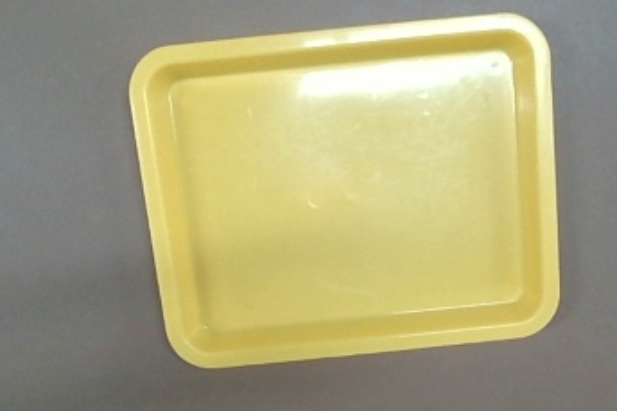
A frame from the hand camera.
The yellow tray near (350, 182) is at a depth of 59 centimetres.
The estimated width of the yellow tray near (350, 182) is 33 centimetres.
